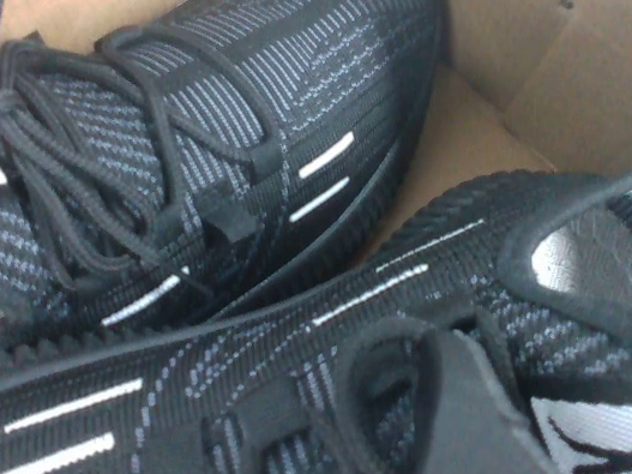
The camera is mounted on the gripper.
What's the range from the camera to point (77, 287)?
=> Approx. 0.156 m
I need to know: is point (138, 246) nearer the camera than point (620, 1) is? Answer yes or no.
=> Yes
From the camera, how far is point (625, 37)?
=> Approx. 0.198 m
